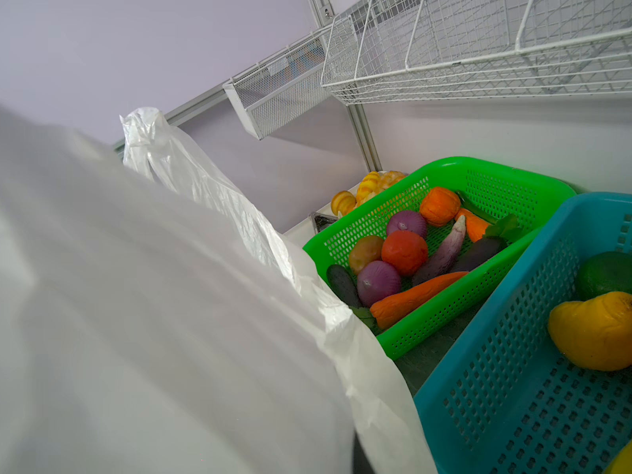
Input: I'm checking: the point at (x=584, y=176) further than 0.23 meters from the camera? (Y/N)
Output: Y
Input: Order the point at (x=206, y=107) and the point at (x=535, y=204) by distance to the camera: which is closest?
Output: point at (x=535, y=204)
Input: farther from camera: the point at (x=180, y=73) or the point at (x=611, y=297)?
Output: point at (x=180, y=73)
Input: Who's farther from the camera here, the point at (x=300, y=93) or the point at (x=624, y=384)?
Output: point at (x=300, y=93)
Input: Taking depth into account, what's the distance between the point at (x=300, y=93) and the point at (x=624, y=384) in metres? Leave out the unit.
Output: 0.578
Input: how far is it the point at (x=180, y=73) to the point at (x=206, y=107)
I need it in metres. Leave out the unit.
Output: 0.077
